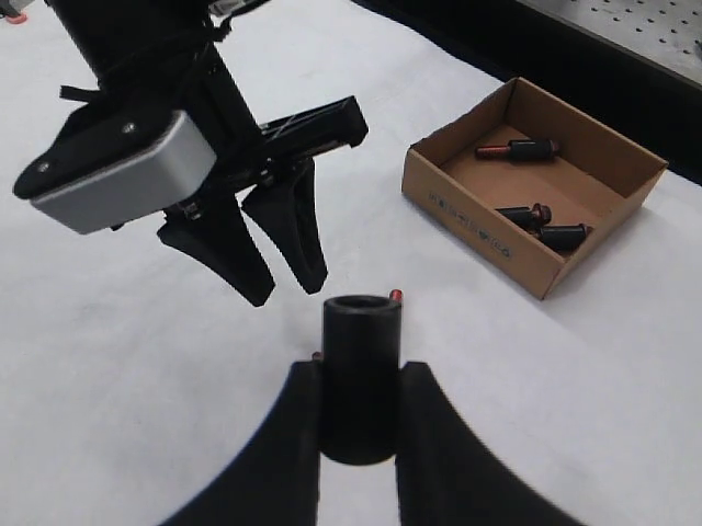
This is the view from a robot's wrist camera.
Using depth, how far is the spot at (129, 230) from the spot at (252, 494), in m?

Around 0.39 m.

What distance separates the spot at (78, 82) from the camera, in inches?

Around 20 in.

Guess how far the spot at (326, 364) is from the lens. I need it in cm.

Around 11 cm.

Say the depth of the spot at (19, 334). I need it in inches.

Around 15 in.

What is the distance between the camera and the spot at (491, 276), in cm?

Around 41 cm.

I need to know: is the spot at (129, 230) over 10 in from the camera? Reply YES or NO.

YES.

